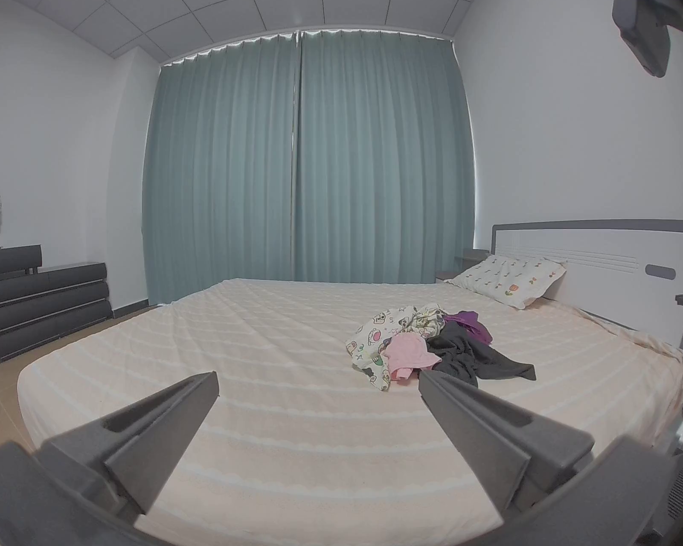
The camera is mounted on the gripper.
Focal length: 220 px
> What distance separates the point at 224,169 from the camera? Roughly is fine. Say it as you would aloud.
One hundred seventy-one centimetres
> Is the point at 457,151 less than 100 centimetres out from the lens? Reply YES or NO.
NO
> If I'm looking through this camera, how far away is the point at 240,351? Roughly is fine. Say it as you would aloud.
Fifty-four centimetres
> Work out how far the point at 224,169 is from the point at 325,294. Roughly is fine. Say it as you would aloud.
One hundred fifty-one centimetres
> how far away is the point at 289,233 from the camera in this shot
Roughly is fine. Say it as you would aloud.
One hundred eighty centimetres
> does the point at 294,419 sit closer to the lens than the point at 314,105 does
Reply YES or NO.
YES
